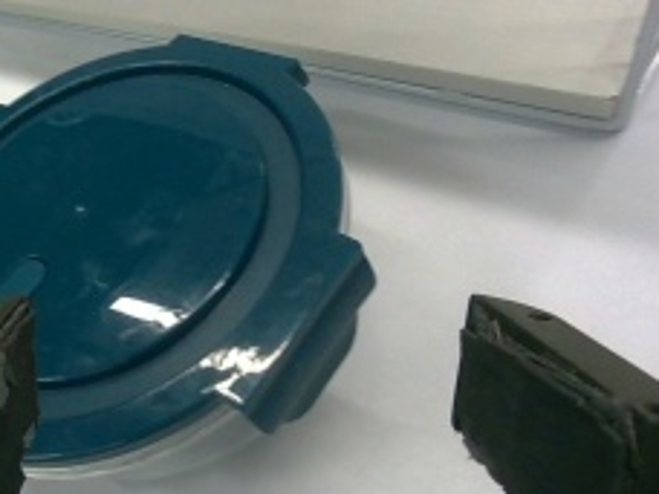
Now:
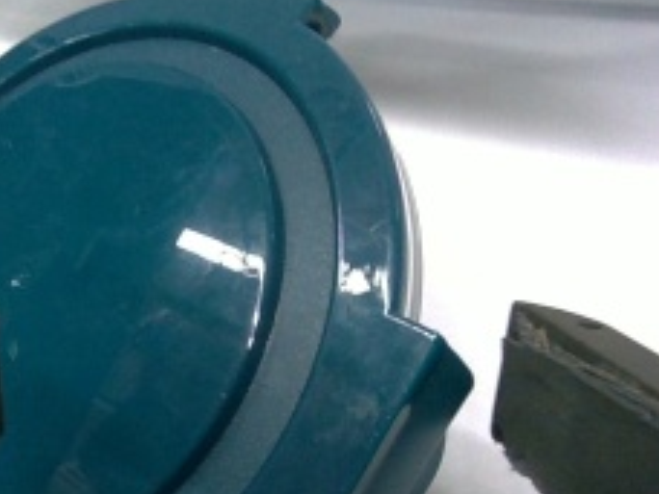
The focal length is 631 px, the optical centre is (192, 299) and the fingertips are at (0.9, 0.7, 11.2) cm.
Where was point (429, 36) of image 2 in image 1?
[359, 112]
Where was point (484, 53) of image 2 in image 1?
[393, 127]
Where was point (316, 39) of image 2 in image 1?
[299, 86]
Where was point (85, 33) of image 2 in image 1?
[132, 63]
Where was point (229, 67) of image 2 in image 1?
[237, 98]
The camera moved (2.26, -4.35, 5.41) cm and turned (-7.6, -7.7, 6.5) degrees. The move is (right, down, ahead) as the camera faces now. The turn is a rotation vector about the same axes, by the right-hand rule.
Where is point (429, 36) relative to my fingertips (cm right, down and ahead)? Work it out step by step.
Same point in image 1: (359, 112)
Lens distortion: small
Without the rotation = (359, 112) rotated by (7.6, 7.7, -6.5) degrees = (435, -20)
Shift in y = -20 − 36 = -56 px
Pixels from centre = -20 − 299 = -319 px
Depth = (focal length × move down − pixels from centre × move ahead) ÷ shift = (631 × (-4.35) − (-319) × 5.41) ÷ (-56) = (-2744.85 − (-1725.79)) ÷ (-56) = -1019.06 ÷ (-56) = 18.2 cm
Right of the camera = (x − centre x) × depth ÷ focal length = (429 − 192) × 18.2 ÷ 631 = 6.8 cm
Down from the camera = (y − centre y) × depth ÷ focal length = (36 − 299) × 18.2 ÷ 631 = -7.6 cm
From the fingertips = (right, down, depth) − fingertips = (6.8, -7.6, 18.2) − (0.9, 0.7, 11.2) = (5.9, -8.3, 7.0) cm
Between the fingers? no
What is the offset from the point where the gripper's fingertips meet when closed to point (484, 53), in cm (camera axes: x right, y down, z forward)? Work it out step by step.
Same point in image 1: (393, 127)
Lens distortion: small
Without the rotation = (393, 127) rotated by (7.6, 7.7, -6.5) degrees = (476, -9)
Shift in y = -9 − 53 = -62 px
Pixels from centre = -9 − 299 = -308 px
Depth = (focal length × move down − pixels from centre × move ahead) ÷ shift = (631 × (-4.35) − (-308) × 5.41) ÷ (-62) = (-2744.85 − (-1666.28)) ÷ (-62) = -1078.57 ÷ (-62) = 17.4 cm
Right of the camera = (x − centre x) × depth ÷ focal length = (484 − 192) × 17.4 ÷ 631 = 8.1 cm
Down from the camera = (y − centre y) × depth ÷ focal length = (53 − 299) × 17.4 ÷ 631 = -6.8 cm
From the fingertips = (right, down, depth) − fingertips = (8.1, -6.8, 17.4) − (0.9, 0.7, 11.2) = (7.2, -7.5, 6.2) cm
Between the fingers? no
